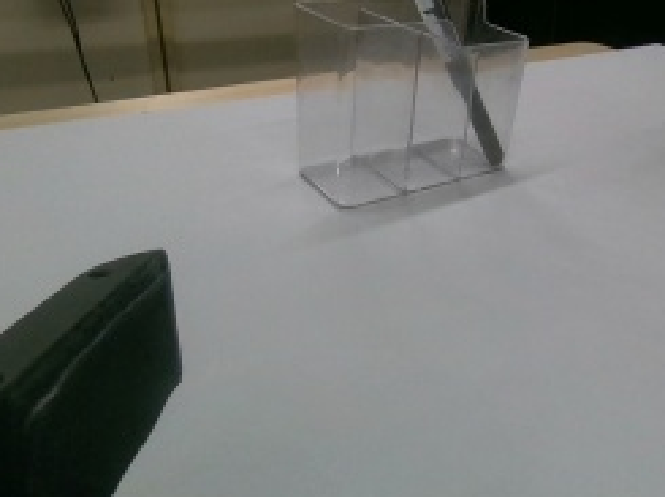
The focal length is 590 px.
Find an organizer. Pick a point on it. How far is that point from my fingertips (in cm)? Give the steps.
Where the fingertips would meet: pixel (442, 272), depth: about 11.4 cm
Organizer: pixel (408, 88), depth: about 31.1 cm
Forward = object depth - fingertip depth = 31.1 - 11.4 = 19.7 cm
Right of the fingertips: about -0.1 cm
Down from the fingertips: about -8.4 cm
Distance = sqrt(forward^2 + right^2 + down^2) = sqrt(19.7^2 + (-0.1)^2 + (-8.4)^2) = 21.4 cm
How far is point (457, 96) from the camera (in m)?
0.333
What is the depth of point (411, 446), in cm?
20.0
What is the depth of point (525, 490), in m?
0.189
